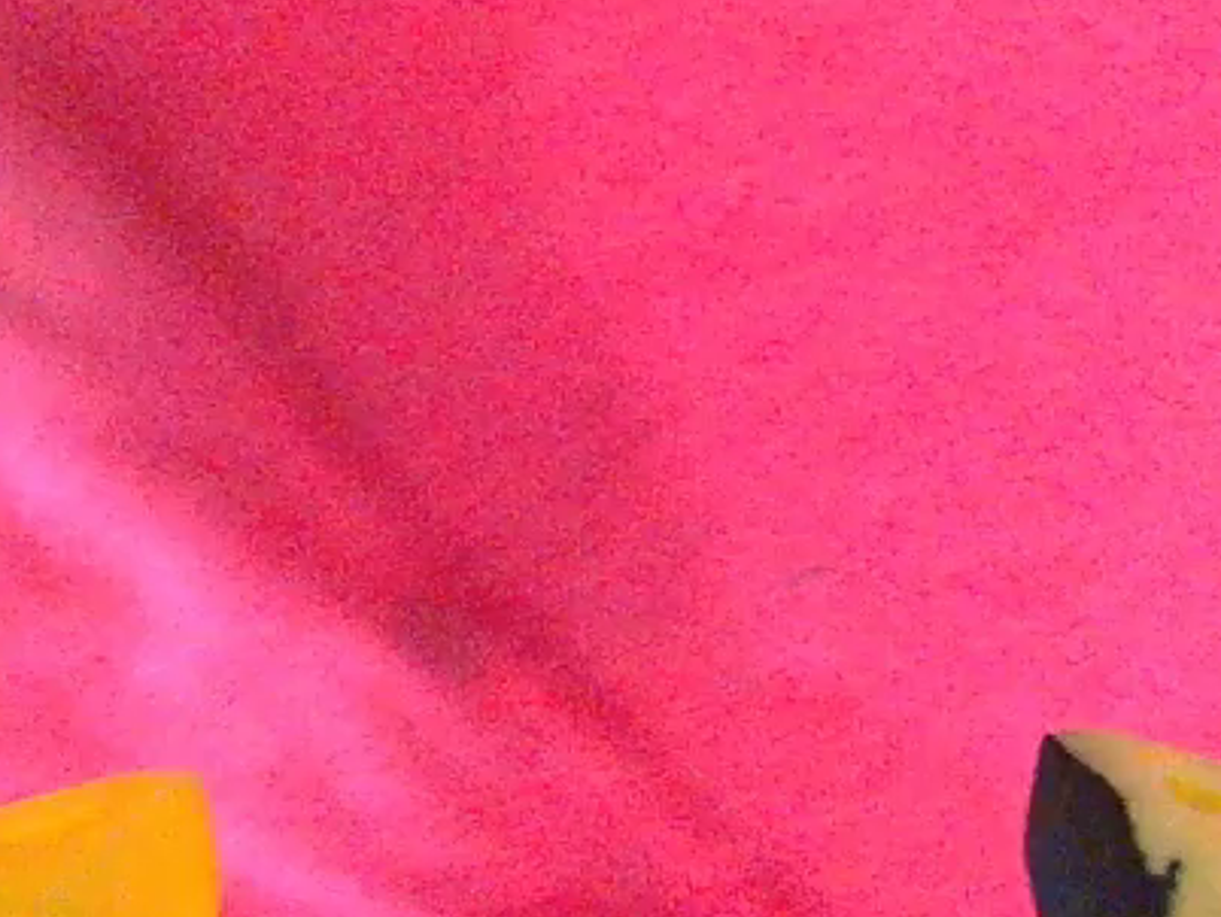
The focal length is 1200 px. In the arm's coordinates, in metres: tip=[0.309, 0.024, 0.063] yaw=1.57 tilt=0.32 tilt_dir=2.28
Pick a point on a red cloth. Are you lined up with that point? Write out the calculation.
Red cloth: pixel (566, 259)
Going straight down, the gripper lands at: (507, 527)
Offset right in the image ≈ 0.009 m
Offset up in the image ≈ 0.033 m
Image right, in the arm's axes = (cos(yaw), sin(yaw)) = (cos(1.57), sin(1.57)) = (0.001, 1.000)
Image up, in the arm's axes = (-sin(yaw), cos(yaw)) = (-1.000, 0.001)
Move = offset right × image right + offset up × image up = 0.009 × (0.001, 1.000) + 0.033 × (-1.000, 0.001) = (-0.033, 0.009) m
Target = tip + move = (0.309, 0.024) + (-0.033, 0.009) = (0.276, 0.033) m
Distance to move = √((-0.033)² + 0.009²) = 0.034 m
Lined up (within 0.02 m)? 0.034 ≥ 0.02, so no
